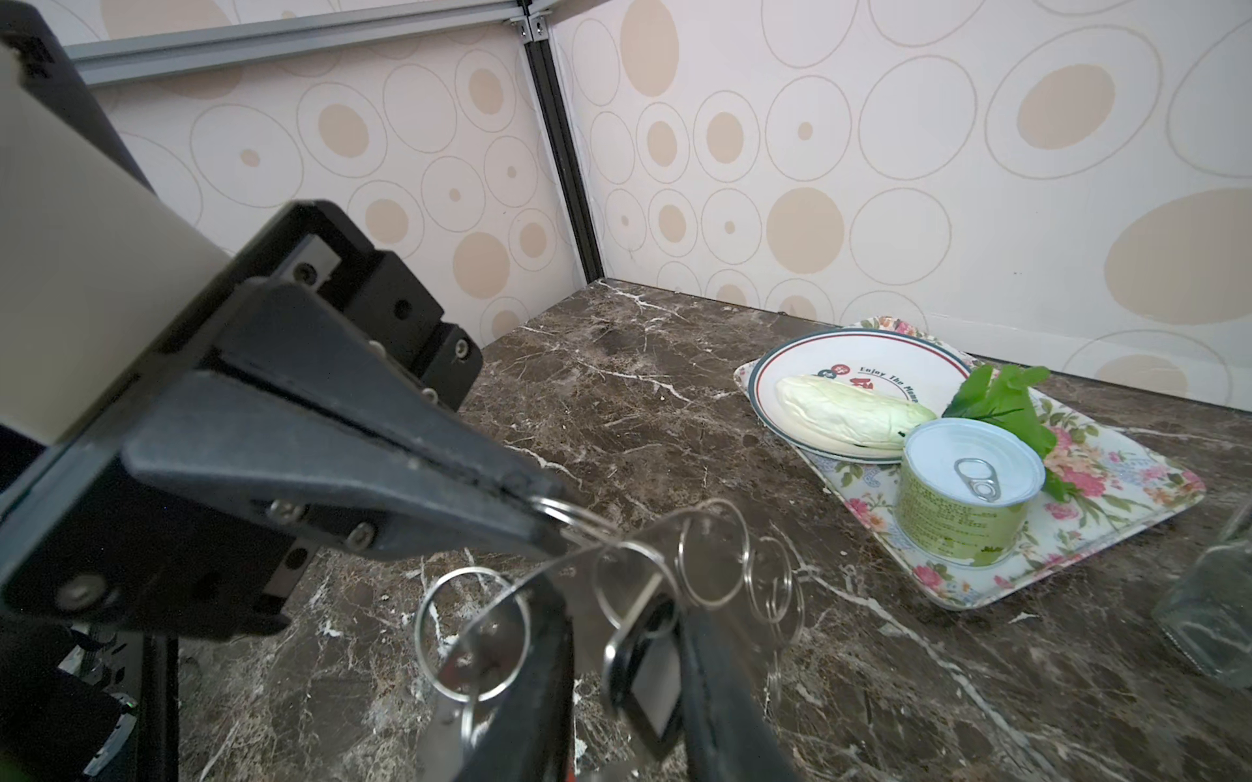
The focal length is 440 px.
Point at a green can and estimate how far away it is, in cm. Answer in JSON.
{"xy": [971, 474], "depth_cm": 28.2}
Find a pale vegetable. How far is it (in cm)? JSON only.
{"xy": [841, 411], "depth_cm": 37.3}
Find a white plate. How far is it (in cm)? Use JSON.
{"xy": [889, 362], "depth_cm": 46.0}
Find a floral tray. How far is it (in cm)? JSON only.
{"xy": [1132, 484], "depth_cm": 31.7}
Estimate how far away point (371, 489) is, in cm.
7.9
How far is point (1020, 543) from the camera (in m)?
0.30
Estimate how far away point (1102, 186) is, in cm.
37.0
